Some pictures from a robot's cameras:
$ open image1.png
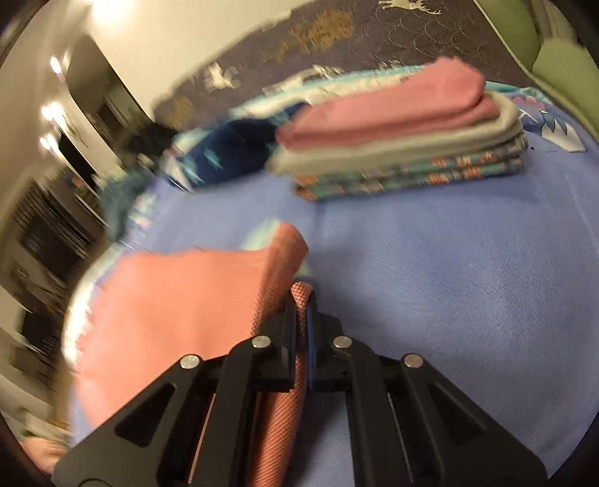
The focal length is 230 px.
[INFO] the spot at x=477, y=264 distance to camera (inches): 4
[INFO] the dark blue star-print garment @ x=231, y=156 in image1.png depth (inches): 11
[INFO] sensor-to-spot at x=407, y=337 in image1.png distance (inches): 4
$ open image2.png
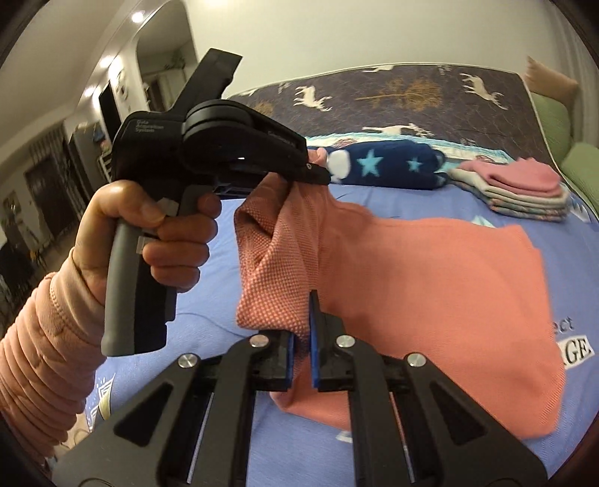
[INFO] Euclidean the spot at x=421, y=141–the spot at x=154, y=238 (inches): 36
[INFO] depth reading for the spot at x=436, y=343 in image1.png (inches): 4
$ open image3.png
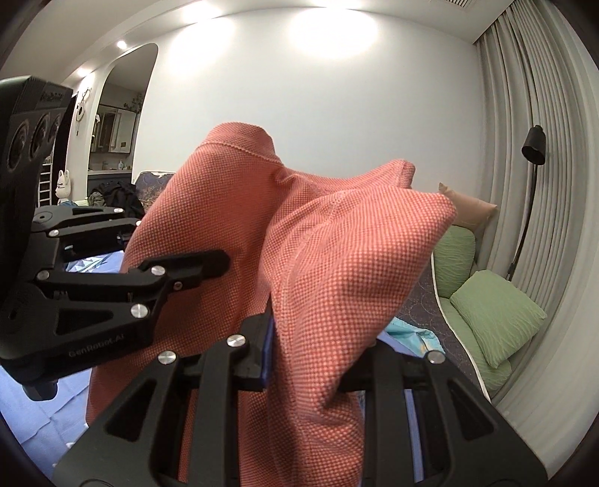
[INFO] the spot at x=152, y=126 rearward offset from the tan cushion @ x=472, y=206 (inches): 19
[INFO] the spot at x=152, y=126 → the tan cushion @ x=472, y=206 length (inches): 94
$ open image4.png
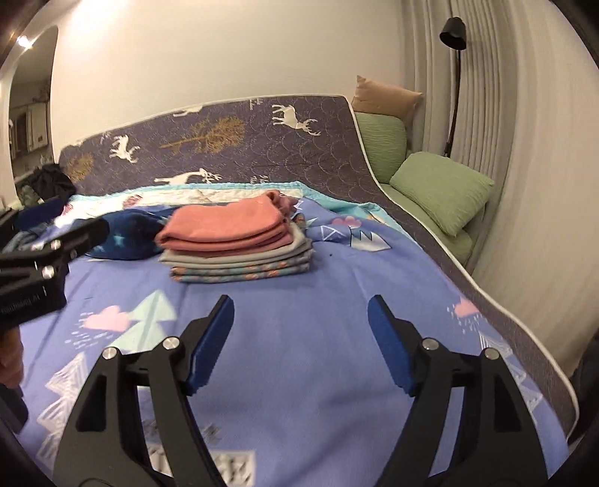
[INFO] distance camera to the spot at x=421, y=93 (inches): 41
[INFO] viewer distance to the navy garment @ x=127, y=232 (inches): 13
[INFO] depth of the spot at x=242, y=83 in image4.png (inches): 42
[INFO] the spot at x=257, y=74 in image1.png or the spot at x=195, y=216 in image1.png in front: spot at x=195, y=216 in image1.png
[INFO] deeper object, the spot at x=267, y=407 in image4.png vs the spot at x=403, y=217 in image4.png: spot at x=403, y=217 in image4.png
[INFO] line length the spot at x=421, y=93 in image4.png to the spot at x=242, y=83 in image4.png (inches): 41
